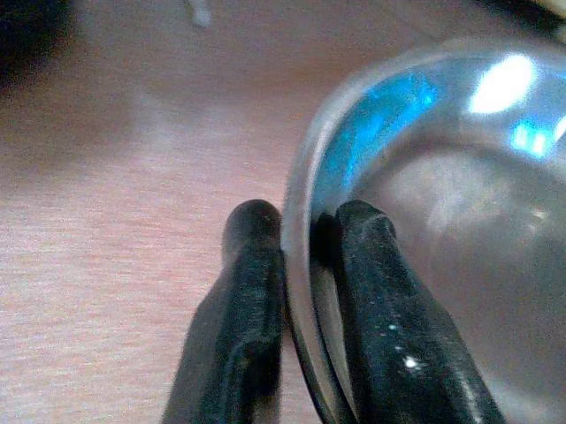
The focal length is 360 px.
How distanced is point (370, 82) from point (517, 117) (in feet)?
0.240

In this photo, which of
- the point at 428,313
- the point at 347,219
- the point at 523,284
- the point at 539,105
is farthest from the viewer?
the point at 539,105

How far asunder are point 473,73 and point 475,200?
0.049 meters

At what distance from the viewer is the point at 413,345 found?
0.185 ft

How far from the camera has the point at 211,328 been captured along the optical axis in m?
0.061

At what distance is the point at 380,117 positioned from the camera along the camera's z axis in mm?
123

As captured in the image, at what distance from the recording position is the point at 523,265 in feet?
0.409

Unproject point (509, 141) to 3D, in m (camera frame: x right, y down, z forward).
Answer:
(0.093, -0.029, 0.147)

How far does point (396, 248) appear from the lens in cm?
7.4

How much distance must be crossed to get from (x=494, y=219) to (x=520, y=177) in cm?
2.6

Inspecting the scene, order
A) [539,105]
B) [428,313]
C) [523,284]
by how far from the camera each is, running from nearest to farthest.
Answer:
1. [428,313]
2. [523,284]
3. [539,105]

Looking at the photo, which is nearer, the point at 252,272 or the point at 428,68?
the point at 252,272

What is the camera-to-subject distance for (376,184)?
129 mm

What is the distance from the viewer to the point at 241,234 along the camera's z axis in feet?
0.287

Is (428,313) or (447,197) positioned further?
(447,197)

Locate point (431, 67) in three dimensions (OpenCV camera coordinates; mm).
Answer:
(52, -51, 127)

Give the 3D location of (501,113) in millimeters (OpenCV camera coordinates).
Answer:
(87, -40, 144)

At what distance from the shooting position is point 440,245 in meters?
0.127

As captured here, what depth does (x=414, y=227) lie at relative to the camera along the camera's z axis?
129 millimetres

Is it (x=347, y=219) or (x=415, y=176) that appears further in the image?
(x=415, y=176)
